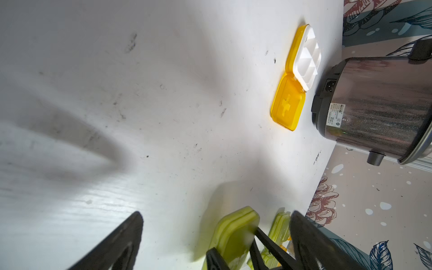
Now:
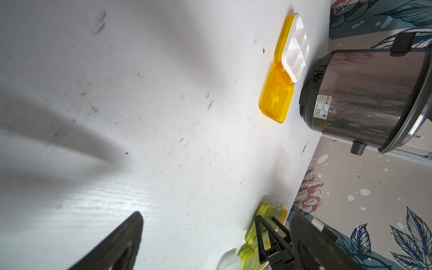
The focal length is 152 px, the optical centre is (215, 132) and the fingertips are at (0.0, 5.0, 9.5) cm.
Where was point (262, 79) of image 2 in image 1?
[273, 88]
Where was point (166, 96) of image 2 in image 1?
[183, 105]
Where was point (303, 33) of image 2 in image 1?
[314, 43]
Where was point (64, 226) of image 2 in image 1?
[93, 220]
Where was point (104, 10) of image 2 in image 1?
[136, 32]
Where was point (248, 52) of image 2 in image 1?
[260, 63]
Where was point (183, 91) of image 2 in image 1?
[199, 100]
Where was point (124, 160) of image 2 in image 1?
[144, 163]
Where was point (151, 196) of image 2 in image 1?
[166, 198]
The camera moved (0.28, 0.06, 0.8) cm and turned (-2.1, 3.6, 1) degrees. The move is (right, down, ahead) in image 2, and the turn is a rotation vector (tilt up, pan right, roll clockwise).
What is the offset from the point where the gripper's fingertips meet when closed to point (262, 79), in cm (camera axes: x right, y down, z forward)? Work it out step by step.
Same point in image 1: (273, 88)
Lens distortion: small
Without the rotation = (273, 88) rotated by (2.1, -3.6, -1) degrees = (262, 82)
Shift in y = 82 - 79 = 3 px, too small to triangulate
Depth by eye: about 21.7 cm
Right of the camera: about 6.8 cm
Down from the camera: about -7.0 cm
From the fingertips = (right, down, depth) - fingertips = (6.8, -7.0, 21.7) - (0.0, 5.0, 9.5) = (6.8, -12.0, 12.2) cm
Would closing now pinch that exact spot? no
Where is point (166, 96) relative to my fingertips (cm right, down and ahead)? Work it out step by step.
Same point in image 1: (183, 105)
Lens distortion: small
Without the rotation = (183, 105) rotated by (2.1, -3.6, -1) degrees = (172, 99)
Shift in x = 172 - 166 = 6 px, too small to triangulate
Depth by eye: about 11.8 cm
Right of the camera: about -3.8 cm
Down from the camera: about -2.6 cm
From the fingertips = (right, down, depth) - fingertips = (-3.8, -2.6, 11.8) - (0.0, 5.0, 9.5) = (-3.8, -7.6, 2.3) cm
Would closing now pinch that exact spot? no
